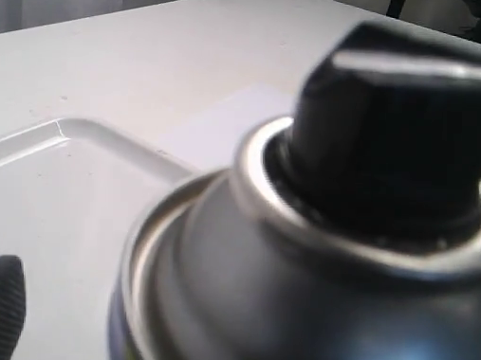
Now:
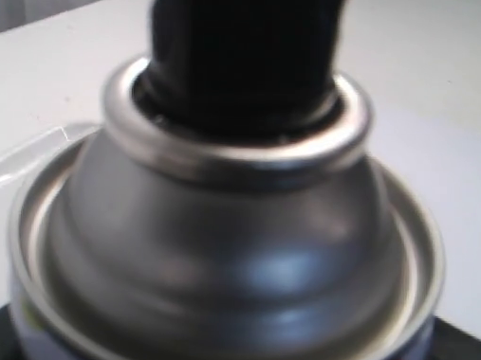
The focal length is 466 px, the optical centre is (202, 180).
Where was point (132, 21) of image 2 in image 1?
[132, 34]
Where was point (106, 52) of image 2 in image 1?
[102, 60]
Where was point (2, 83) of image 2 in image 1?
out of view
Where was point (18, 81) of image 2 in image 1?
[7, 77]
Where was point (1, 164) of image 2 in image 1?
out of view
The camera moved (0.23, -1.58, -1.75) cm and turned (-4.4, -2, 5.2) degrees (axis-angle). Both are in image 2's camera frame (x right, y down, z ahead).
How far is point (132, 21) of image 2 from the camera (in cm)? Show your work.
In image 1: (132, 34)
Lens distortion: small
Without the rotation = (132, 34) rotated by (4.4, 2, -5.2) degrees = (132, 1)
Parallax in y = 1 - 21 = -20 px
Pixels from centre = 1 - 180 = -179 px
Depth = (focal length * move down - pixels from centre * move ahead) / parallax = (466 * (-1.58) - (-179) * (-1.75)) / (-20) = (-736.28 - 313.25) / (-20) = -1049.53 / (-20) = 52.5 cm
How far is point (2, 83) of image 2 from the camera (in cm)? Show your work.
In image 1: out of view, so can't triangulate
Estimated depth: about 40.4 cm
